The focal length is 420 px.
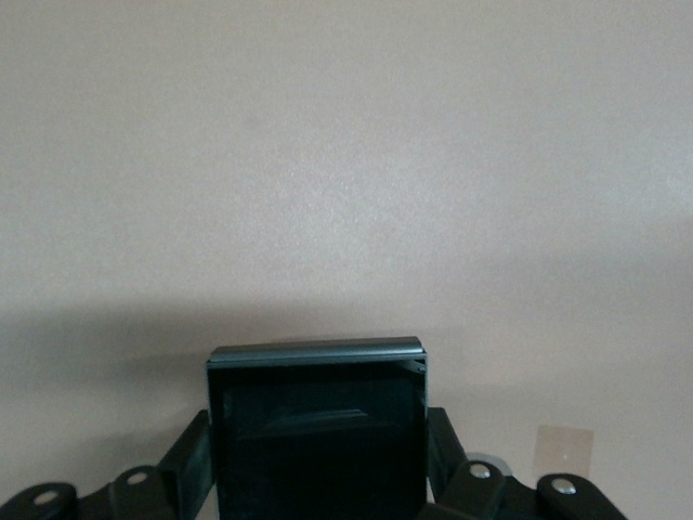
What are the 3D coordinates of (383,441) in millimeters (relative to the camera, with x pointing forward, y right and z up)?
(136, 11, -58)

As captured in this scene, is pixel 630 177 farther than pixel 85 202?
Yes

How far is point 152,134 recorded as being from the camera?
16.1 cm

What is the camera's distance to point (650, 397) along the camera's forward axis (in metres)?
0.199

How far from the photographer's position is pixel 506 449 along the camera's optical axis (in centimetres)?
18.5

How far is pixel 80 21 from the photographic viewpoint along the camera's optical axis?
0.517 feet

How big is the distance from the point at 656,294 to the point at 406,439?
0.492ft

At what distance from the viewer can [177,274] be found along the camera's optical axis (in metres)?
0.162

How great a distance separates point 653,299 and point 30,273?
26.8 cm

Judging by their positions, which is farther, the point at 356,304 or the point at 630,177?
the point at 630,177

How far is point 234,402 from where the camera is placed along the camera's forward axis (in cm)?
13.2

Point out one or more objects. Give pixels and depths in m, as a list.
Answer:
- small black phone [315,439]: 0.135 m

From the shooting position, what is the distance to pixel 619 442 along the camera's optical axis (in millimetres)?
195

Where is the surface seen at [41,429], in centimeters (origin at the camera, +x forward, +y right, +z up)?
(15.3, -11.4, -6.1)

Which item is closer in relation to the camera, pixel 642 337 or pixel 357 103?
pixel 357 103

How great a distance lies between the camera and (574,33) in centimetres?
19.4

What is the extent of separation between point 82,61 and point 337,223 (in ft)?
0.375

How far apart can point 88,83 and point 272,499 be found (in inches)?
6.46
